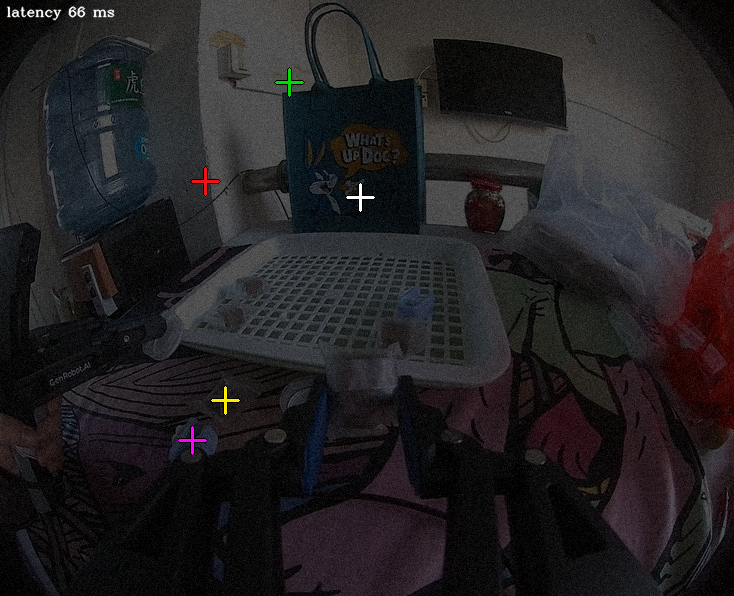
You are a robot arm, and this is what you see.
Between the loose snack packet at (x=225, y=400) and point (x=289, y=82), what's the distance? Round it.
38 inches or so.
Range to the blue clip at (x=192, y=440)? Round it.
The camera is 6 inches from the blue clip at (x=192, y=440).
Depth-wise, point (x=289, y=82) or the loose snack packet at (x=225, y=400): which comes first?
That would be the loose snack packet at (x=225, y=400).
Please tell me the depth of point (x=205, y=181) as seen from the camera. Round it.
About 19 inches.
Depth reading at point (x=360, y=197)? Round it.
Its depth is about 19 inches.
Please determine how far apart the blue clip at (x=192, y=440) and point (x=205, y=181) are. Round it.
Approximately 22 inches.
